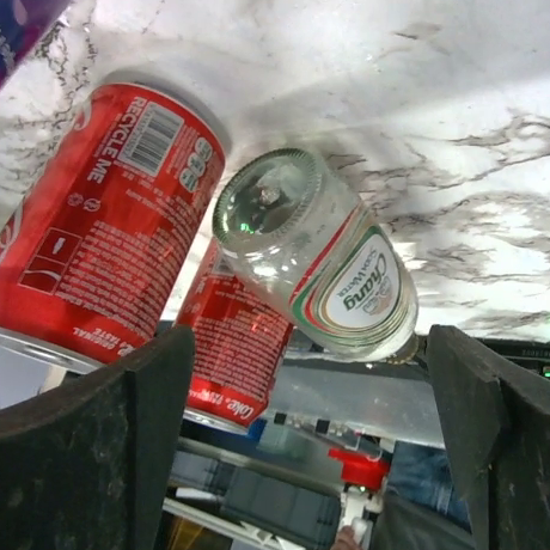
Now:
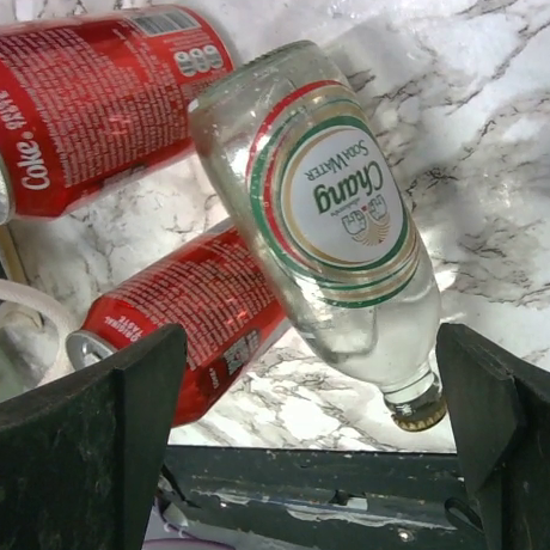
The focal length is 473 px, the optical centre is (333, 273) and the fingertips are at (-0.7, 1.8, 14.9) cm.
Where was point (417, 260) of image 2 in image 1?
[409, 302]
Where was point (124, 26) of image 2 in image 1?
[132, 179]
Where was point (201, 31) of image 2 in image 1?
[186, 128]
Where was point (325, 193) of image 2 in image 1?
[351, 298]
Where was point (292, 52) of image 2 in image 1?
[316, 206]
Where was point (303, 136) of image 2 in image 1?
[335, 274]
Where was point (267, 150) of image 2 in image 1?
[308, 289]
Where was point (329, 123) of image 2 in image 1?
[352, 255]
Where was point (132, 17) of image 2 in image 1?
[125, 153]
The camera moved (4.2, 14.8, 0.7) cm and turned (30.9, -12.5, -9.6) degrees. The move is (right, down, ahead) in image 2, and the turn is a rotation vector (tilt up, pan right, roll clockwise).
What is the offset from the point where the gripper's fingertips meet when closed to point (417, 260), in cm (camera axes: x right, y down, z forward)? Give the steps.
Match in image 1: (409, 302)
Lens distortion: small
With the camera's turn undone = (409, 302) rotated by (-30.9, 12.5, 9.6) degrees = (520, 639)
Disparity in y = 639 - 260 = 379 px
Pixels from centre = 639 - 273 = 366 px
Depth = (focal length · move down - pixels from centre · move ahead) / disparity = (473 · 14.8 - 366 · 0.7) / 379 = (7000.4 - 256.2) / 379 = 6744.2 / 379 = 17.8 cm
Right of the camera = (x - centre x) · depth / focal length = (417 - 333) · 17.8 / 473 = 3.2 cm
Down from the camera = (y - centre y) · depth / focal length = (260 - 273) · 17.8 / 473 = -0.5 cm
Offset = (right, down, depth) - fingertips = (3.2, -0.5, 17.8) - (-0.7, 1.8, 14.9) = (3.9, -2.3, 2.9) cm
Is that point where the fingertips would close? no
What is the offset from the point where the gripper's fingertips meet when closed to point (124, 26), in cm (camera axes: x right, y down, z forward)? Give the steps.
Match in image 1: (132, 179)
Lens distortion: small
With the camera's turn undone = (132, 179) rotated by (-30.9, 12.5, 9.6) degrees = (239, 416)
Disparity in y = 416 - 26 = 390 px
Pixels from centre = 416 - 273 = 143 px
Depth = (focal length · move down - pixels from centre · move ahead) / disparity = (473 · 14.8 - 143 · 0.7) / 390 = (7000.4 - 100.1) / 390 = 6900.3 / 390 = 17.7 cm
Right of the camera ≈ -7.9 cm
Down from the camera ≈ -9.4 cm
Offset = (right, down, depth) - fingertips = (-7.9, -9.4, 17.7) - (-0.7, 1.8, 14.9) = (-7.2, -11.2, 2.8) cm
Is that point where the fingertips would close? no
